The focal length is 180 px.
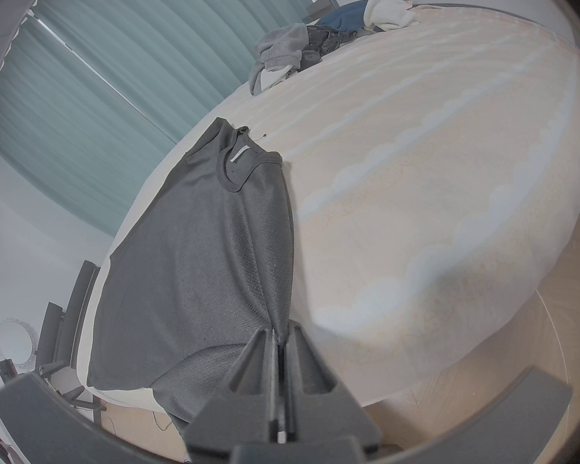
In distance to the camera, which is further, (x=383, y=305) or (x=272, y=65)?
(x=272, y=65)

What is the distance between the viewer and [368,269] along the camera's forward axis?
8.7 cm

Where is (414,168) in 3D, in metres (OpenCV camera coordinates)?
(0.079, -0.039, 0.099)

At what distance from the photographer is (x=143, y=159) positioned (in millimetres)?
1343

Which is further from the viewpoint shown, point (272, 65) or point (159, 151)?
point (159, 151)

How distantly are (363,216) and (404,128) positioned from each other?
0.086 m

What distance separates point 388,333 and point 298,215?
0.090 metres

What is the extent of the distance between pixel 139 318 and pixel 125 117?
1.845 meters

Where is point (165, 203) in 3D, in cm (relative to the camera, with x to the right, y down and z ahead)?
(-24.2, -5.5, 30.6)

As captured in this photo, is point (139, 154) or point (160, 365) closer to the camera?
point (160, 365)

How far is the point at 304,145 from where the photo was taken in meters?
0.172

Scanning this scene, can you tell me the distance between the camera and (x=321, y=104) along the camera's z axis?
8.04 inches

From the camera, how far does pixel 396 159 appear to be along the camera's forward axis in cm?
10.9

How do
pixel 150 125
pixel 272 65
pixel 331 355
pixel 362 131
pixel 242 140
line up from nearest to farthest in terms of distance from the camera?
1. pixel 331 355
2. pixel 362 131
3. pixel 242 140
4. pixel 272 65
5. pixel 150 125

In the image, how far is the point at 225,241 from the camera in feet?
0.475

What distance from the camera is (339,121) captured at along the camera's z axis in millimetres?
165

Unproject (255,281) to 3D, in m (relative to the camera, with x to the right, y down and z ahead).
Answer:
(-0.021, 0.031, 0.111)

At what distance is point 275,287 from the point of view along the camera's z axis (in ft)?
0.315

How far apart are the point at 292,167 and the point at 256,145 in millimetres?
95

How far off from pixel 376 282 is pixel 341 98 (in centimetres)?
21.6

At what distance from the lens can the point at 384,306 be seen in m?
0.075

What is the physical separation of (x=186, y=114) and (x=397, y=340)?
5.982 ft

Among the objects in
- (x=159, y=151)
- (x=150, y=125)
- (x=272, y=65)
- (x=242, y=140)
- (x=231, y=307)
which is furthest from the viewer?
(x=159, y=151)
